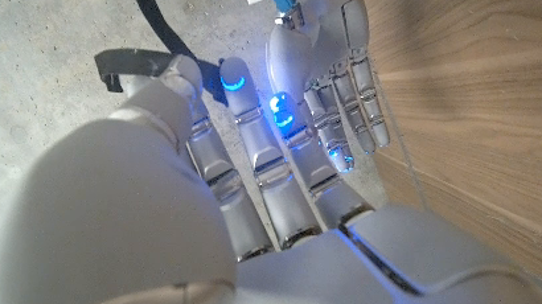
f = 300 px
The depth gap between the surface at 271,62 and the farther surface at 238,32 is 48.4 cm.
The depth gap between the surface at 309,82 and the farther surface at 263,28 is 43.9 cm.
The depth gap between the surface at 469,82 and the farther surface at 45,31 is 37.9 cm.
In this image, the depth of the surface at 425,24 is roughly 36.3 cm.
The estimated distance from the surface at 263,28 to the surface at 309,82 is 49.2 cm.
